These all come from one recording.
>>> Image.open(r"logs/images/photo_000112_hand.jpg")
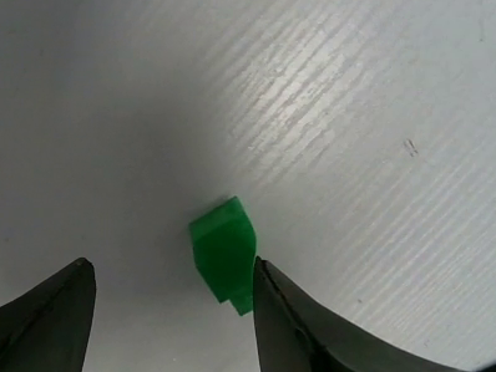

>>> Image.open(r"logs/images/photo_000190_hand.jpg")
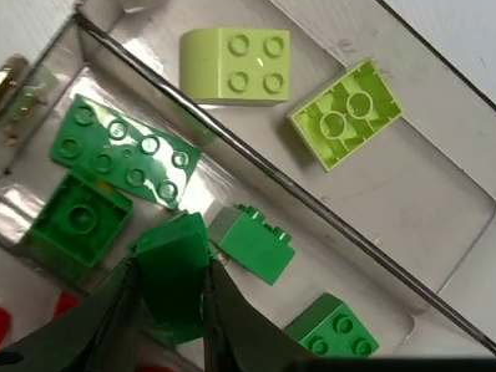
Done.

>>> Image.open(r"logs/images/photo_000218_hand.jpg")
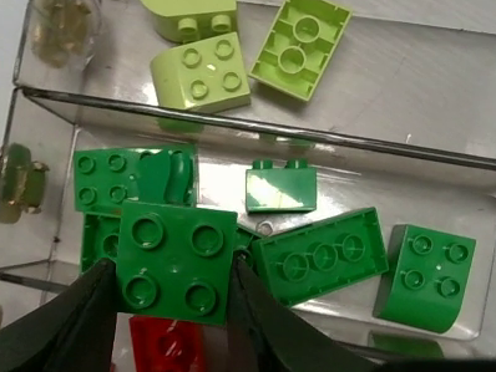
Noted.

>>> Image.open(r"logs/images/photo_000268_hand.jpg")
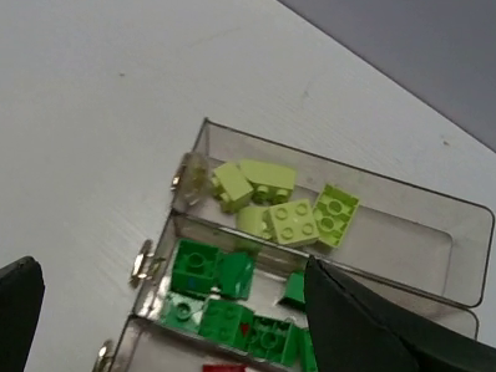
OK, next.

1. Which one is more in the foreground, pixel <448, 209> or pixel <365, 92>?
pixel <448, 209>
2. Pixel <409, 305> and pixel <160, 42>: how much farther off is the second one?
0.104 m
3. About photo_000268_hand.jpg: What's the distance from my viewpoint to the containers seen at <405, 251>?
0.421 m
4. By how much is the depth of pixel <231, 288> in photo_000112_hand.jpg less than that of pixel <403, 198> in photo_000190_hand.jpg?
0.116 m
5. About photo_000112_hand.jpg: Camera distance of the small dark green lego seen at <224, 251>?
0.151 m
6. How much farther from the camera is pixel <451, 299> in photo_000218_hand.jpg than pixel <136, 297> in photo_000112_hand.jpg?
0.057 m
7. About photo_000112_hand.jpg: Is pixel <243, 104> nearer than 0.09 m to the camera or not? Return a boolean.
false
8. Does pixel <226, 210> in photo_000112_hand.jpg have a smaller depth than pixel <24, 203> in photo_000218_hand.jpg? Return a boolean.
true
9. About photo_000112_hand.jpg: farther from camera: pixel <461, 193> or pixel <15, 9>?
pixel <461, 193>
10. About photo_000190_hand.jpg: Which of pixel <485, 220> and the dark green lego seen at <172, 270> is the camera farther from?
pixel <485, 220>
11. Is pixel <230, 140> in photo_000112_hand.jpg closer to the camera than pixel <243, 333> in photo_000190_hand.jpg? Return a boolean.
false
